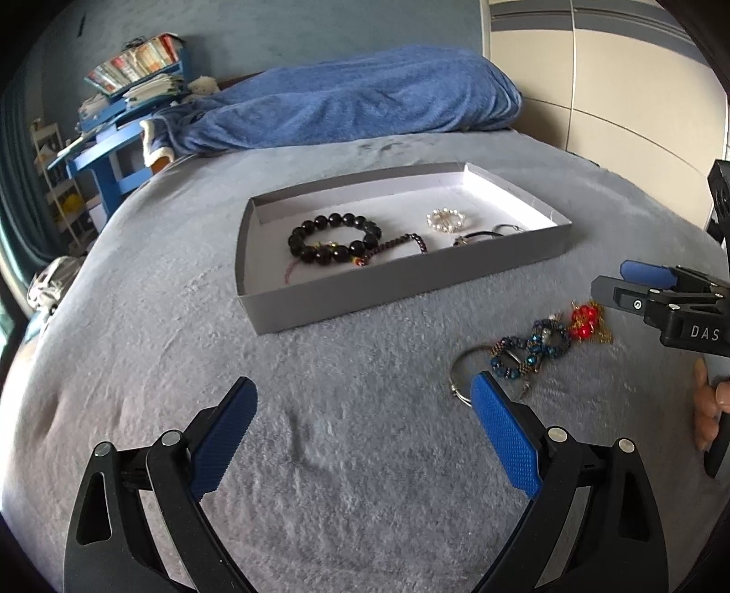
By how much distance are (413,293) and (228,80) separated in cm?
171.3

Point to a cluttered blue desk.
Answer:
(114,137)

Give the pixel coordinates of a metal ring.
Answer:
(463, 374)

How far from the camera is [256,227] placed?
0.28 meters

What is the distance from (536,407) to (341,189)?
297 millimetres

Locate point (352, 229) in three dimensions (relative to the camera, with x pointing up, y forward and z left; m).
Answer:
(0.073, 0.278, 0.013)

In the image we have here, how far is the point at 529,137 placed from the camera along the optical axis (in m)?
0.78

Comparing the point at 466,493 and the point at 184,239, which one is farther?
the point at 184,239

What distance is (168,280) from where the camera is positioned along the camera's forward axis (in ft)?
0.79

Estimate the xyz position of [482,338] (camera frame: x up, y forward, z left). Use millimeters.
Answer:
(-24, 168, -76)

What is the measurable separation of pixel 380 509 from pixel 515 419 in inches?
2.87

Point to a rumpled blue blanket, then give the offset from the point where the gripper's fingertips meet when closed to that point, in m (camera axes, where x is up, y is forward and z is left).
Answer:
(356, 105), offset (0.675, 0.625, 0.027)

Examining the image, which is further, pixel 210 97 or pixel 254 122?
pixel 210 97

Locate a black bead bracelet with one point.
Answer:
[336,240]

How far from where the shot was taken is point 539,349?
148 mm

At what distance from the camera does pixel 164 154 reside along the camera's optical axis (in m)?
0.65

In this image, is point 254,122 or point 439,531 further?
point 254,122

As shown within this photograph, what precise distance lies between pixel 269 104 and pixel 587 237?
972 mm

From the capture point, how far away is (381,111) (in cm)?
76.9

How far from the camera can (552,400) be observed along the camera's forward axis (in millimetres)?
127

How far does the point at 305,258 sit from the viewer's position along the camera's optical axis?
0.767 ft

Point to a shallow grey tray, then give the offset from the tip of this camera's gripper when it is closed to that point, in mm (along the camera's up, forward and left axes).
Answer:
(411, 278), offset (50, 56, -31)
